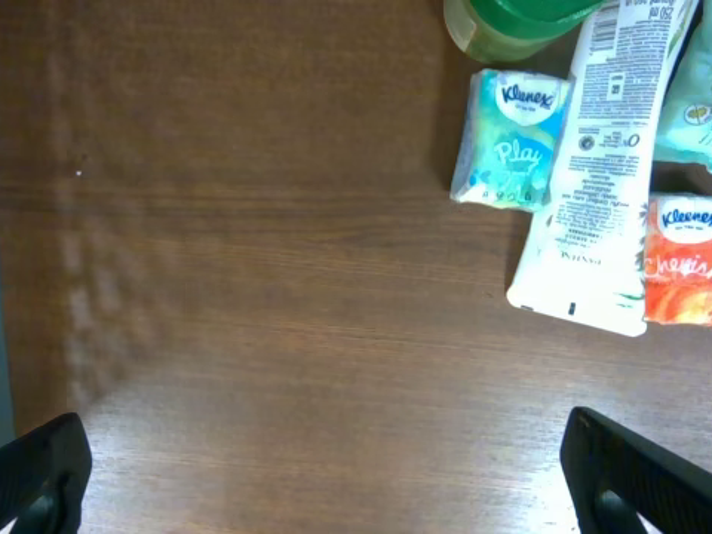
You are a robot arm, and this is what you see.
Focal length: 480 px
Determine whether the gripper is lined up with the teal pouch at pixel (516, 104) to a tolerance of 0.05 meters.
No.
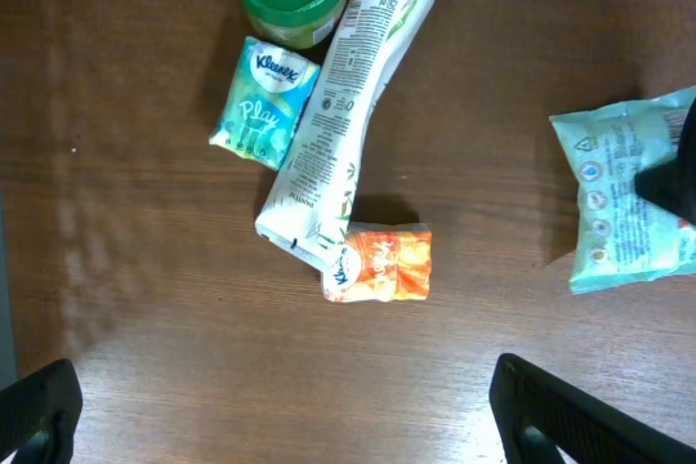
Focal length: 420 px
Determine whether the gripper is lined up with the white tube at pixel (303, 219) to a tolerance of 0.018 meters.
No.
